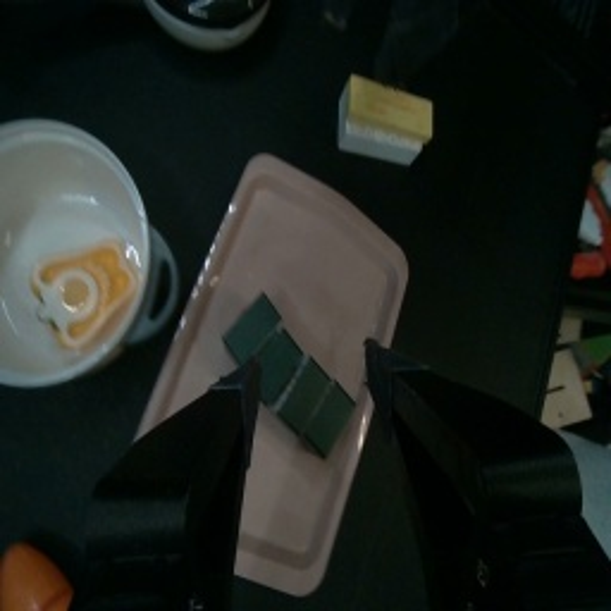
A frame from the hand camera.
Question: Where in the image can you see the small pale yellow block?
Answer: (387, 113)

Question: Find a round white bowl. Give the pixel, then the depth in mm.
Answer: (70, 251), 250 mm

